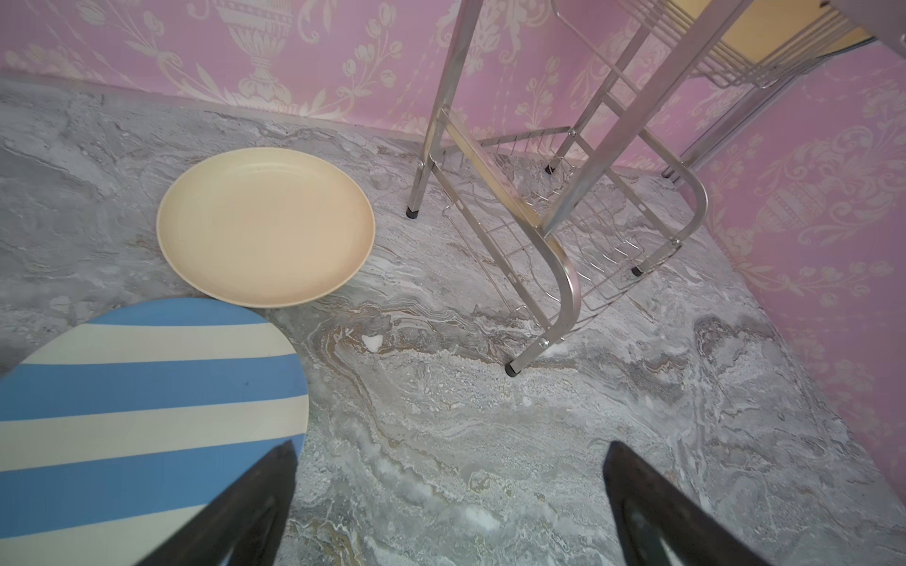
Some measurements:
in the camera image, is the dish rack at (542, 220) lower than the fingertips No.
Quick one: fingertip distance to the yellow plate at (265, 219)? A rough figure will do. 35 centimetres.
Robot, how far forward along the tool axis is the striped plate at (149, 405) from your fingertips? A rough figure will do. 12 centimetres.
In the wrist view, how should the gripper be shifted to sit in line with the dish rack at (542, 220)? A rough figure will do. 8 centimetres to the right; 1 centimetre up.
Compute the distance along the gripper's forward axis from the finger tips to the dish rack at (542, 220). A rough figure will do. 19 centimetres.
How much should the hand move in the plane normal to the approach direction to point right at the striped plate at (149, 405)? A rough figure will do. It's 23 centimetres to the left and 10 centimetres down in the gripper's frame.
